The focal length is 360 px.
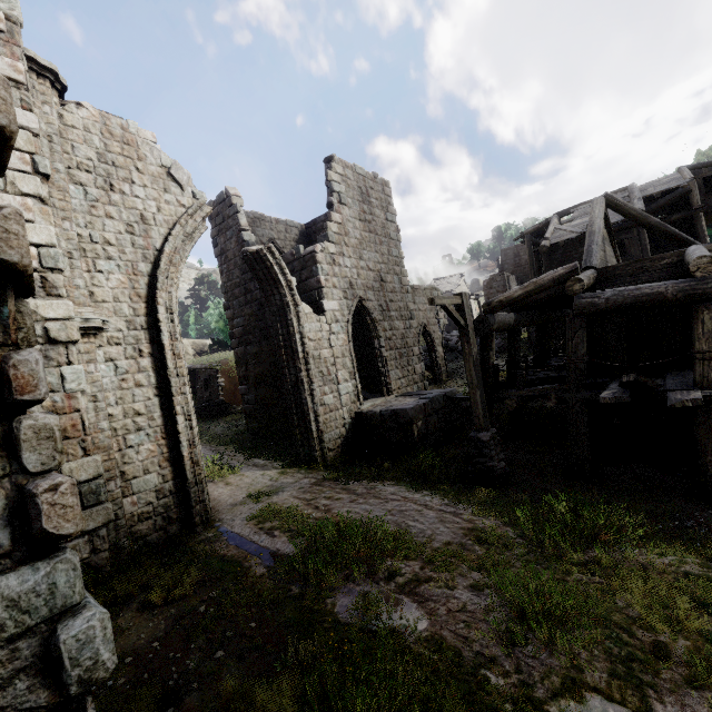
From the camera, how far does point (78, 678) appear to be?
1988 mm

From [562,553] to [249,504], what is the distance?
21.7 feet

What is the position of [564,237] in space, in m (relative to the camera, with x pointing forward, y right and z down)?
(21.70, 12.72, -7.22)

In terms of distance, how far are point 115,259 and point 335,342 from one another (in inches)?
263

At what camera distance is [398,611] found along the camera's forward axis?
495cm

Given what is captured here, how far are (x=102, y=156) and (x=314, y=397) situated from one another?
25.1ft

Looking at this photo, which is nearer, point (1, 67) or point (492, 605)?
point (492, 605)

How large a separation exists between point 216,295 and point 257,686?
200 feet

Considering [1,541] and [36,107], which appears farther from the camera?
[36,107]

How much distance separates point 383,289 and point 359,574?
11.3 m

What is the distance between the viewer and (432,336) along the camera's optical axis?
20.2m

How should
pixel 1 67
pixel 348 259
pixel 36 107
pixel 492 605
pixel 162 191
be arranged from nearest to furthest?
pixel 492 605, pixel 1 67, pixel 36 107, pixel 162 191, pixel 348 259

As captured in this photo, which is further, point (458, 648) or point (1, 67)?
point (1, 67)

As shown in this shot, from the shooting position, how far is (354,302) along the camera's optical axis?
13.3 m

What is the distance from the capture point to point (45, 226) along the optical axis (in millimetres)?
6254

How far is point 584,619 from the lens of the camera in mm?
4406

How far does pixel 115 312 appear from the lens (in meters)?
7.32

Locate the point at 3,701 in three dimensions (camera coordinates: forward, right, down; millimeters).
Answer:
(1835, -1815, 1780)

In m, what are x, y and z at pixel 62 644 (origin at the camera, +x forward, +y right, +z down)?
(1.97, -1.62, 1.60)

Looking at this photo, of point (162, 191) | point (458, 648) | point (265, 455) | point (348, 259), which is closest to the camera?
point (458, 648)

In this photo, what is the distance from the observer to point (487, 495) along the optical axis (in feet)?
26.6

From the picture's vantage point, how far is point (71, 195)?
703 cm

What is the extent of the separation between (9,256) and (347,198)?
43.8 ft
